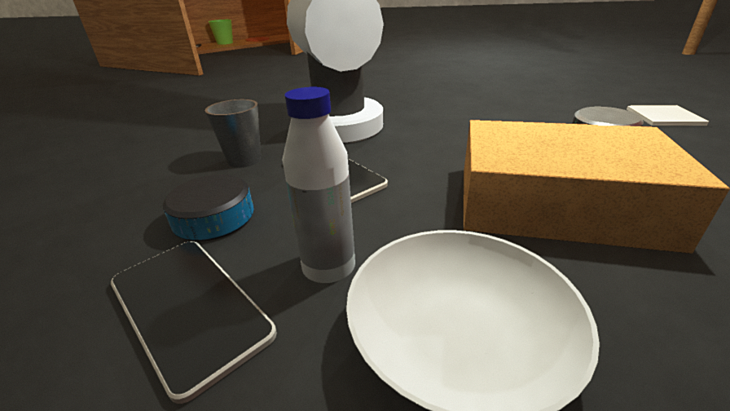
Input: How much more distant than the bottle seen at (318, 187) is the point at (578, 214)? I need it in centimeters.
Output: 6.7 centimeters
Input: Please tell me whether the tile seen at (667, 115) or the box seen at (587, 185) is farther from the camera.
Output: The tile
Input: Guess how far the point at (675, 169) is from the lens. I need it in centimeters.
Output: 31.1 centimeters
